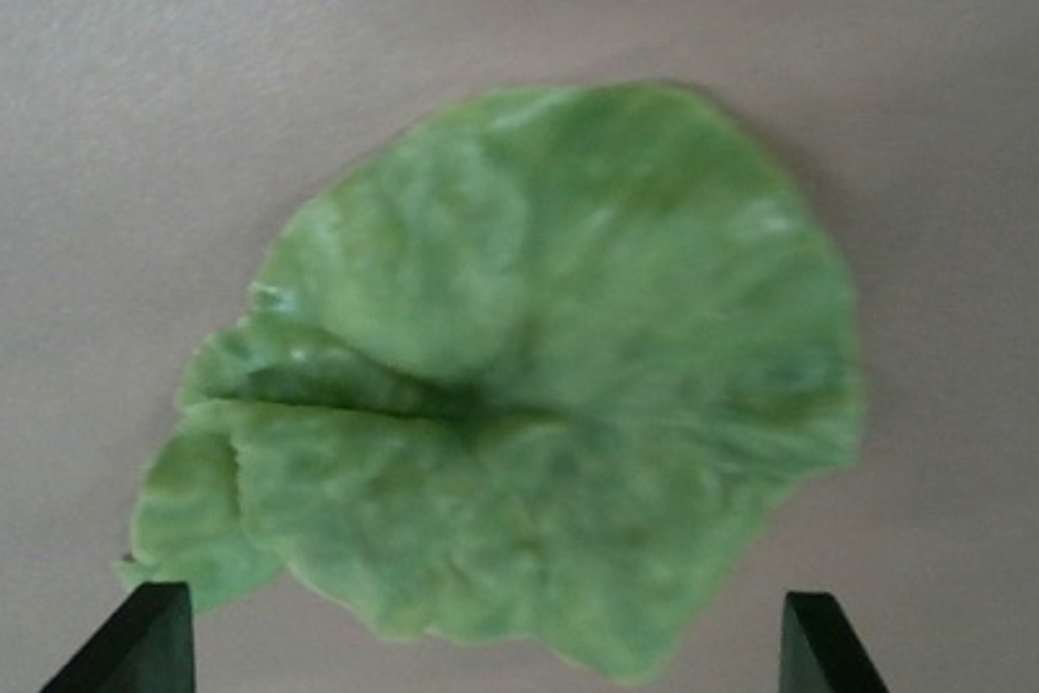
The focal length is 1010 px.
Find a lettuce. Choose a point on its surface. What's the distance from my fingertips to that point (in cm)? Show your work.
Where the fingertips would meet: pixel (490, 640), depth ≈ 16.4 cm
Lettuce: pixel (523, 407), depth ≈ 18.4 cm
Ahead = object depth − fingertip depth = 18.4 − 16.4 = 2.0 cm
Right of the fingertips ≈ 0.5 cm
Down from the fingertips ≈ -3.6 cm
Straight-line distance = √(ahead² + right² + down²) = √(2.0² + 0.5² + (-3.6)²) = 4.1 cm
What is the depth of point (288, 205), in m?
0.183
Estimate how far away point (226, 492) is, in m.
0.186
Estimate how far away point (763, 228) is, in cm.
17.1
